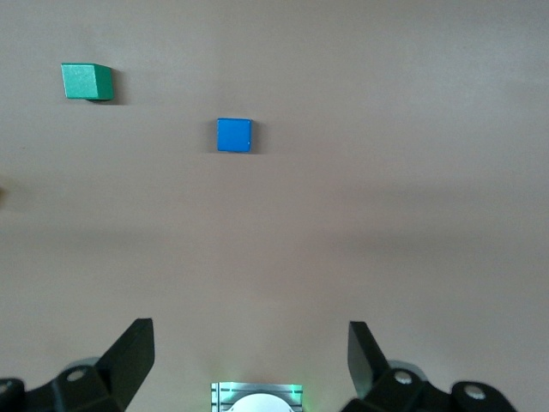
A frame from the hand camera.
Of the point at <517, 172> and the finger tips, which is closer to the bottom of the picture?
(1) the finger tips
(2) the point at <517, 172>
1
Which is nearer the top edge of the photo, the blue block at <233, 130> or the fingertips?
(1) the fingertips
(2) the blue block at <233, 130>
2
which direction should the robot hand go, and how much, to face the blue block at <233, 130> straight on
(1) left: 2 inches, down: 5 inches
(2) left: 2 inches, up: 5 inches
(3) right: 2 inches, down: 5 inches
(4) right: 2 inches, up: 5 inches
2
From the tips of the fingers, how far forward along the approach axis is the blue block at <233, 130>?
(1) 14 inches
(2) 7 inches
1
